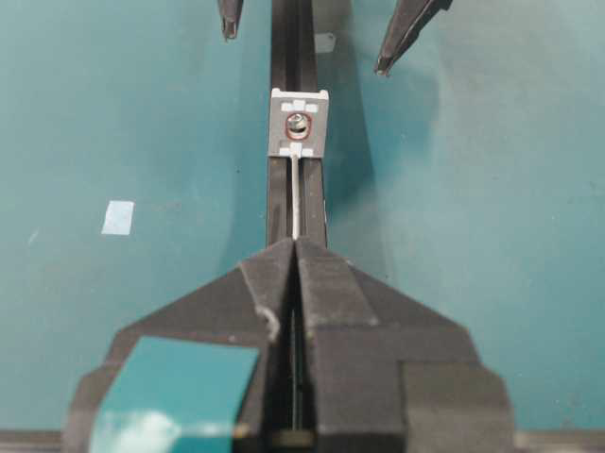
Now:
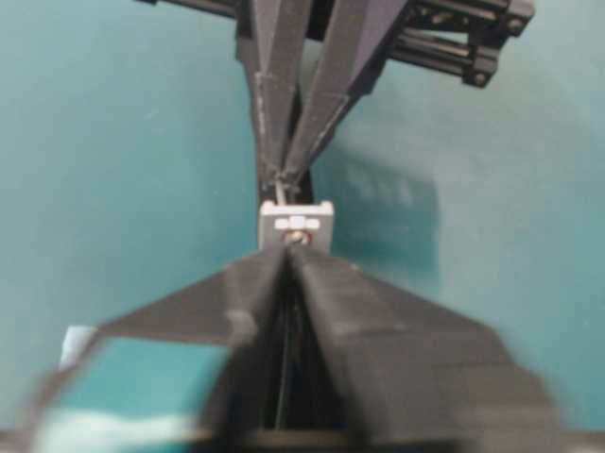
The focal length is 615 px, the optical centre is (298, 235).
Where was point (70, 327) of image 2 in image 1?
[110, 201]
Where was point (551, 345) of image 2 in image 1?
[519, 234]
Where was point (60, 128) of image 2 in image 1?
[100, 41]
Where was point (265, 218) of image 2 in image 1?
[273, 101]
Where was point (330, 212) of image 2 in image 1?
[326, 98]
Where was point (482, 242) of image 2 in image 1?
[469, 149]
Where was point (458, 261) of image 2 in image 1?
[446, 164]
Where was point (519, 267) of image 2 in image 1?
[499, 171]
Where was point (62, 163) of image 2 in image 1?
[103, 70]
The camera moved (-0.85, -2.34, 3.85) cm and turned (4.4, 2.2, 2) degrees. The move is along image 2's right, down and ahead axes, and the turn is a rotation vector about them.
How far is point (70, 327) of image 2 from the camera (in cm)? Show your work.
Match in image 1: (110, 201)
Lens distortion: small
With the camera's turn undone = (110, 201) rotated by (-4.4, -2.2, -2) degrees = (84, 255)
Shift in y = 255 - 327 = -72 px
Pixels from centre = 255 - 235 = 20 px
Depth = (focal length * move down - pixels from centre * move ahead) / shift = (615 * (-2.34) - 20 * 3.85) / (-72) = (-1439.1 - 77) / (-72) = -1516.1 / (-72) = 21.1 cm
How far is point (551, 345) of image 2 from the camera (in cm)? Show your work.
Match in image 1: (519, 234)
Lens distortion: small
With the camera's turn undone = (519, 234) rotated by (-4.4, -2.2, -2) degrees = (494, 274)
Shift in y = 274 - 345 = -71 px
Pixels from centre = 274 - 235 = 39 px
Depth = (focal length * move down - pixels from centre * move ahead) / shift = (615 * (-2.34) - 39 * 3.85) / (-71) = (-1439.1 - 150.15) / (-71) = -1589.25 / (-71) = 22.4 cm
